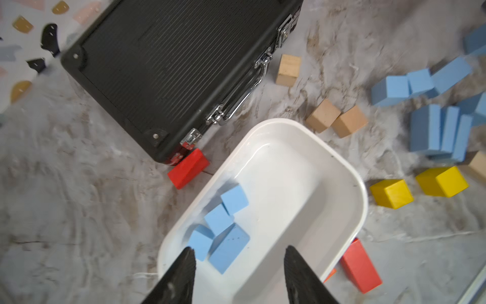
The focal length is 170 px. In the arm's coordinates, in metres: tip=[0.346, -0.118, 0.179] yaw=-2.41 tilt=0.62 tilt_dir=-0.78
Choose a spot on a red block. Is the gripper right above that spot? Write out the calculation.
Red block: at (195, 163)
Where the gripper would land: (245, 209)
Error right in the image ≈ -0.074 m
Error up in the image ≈ 0.065 m
Image right, in the arm's axes = (cos(yaw), sin(yaw)) = (cos(-2.41), sin(-2.41)) = (-0.744, -0.668)
Image up, in the arm's axes = (-sin(yaw), cos(yaw)) = (0.668, -0.744)
Move = error right * image right + error up * image up = -0.074 * (-0.744, -0.668) + 0.065 * (0.668, -0.744) = (0.098, 0.001) m
Target = tip + move = (0.346, -0.118) + (0.098, 0.001) = (0.444, -0.117) m
Length of the move = sqrt(0.098^2 + 0.001^2) = 0.098 m
Lined up (within 0.02 m)? 0.098 >= 0.02, so no
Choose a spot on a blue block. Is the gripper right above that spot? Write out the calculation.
Blue block: at (235, 241)
Where the gripper would land: (245, 209)
Error right in the image ≈ -0.014 m
Error up in the image ≈ -0.038 m
Image right, in the arm's axes = (cos(yaw), sin(yaw)) = (cos(-2.41), sin(-2.41)) = (-0.744, -0.668)
Image up, in the arm's axes = (-sin(yaw), cos(yaw)) = (0.668, -0.744)
Move = error right * image right + error up * image up = -0.014 * (-0.744, -0.668) + (-0.038) * (0.668, -0.744) = (-0.015, 0.038) m
Target = tip + move = (0.346, -0.118) + (-0.015, 0.038) = (0.331, -0.080) m
Length of the move = sqrt((-0.015)^2 + 0.038^2) = 0.041 m
Lined up (within 0.02 m)? 0.041 >= 0.02, so no
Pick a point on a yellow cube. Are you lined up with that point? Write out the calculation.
Yellow cube: at (392, 194)
Where the gripper would land: (245, 209)
Error right in the image ≈ 0.197 m
Error up in the image ≈ 0.022 m
Image right, in the arm's axes = (cos(yaw), sin(yaw)) = (cos(-2.41), sin(-2.41)) = (-0.744, -0.668)
Image up, in the arm's axes = (-sin(yaw), cos(yaw)) = (0.668, -0.744)
Move = error right * image right + error up * image up = 0.197 * (-0.744, -0.668) + 0.022 * (0.668, -0.744) = (-0.132, -0.148) m
Target = tip + move = (0.346, -0.118) + (-0.132, -0.148) = (0.214, -0.266) m
Length of the move = sqrt((-0.132)^2 + (-0.148)^2) = 0.198 m
Lined up (within 0.02 m)? 0.198 >= 0.02, so no
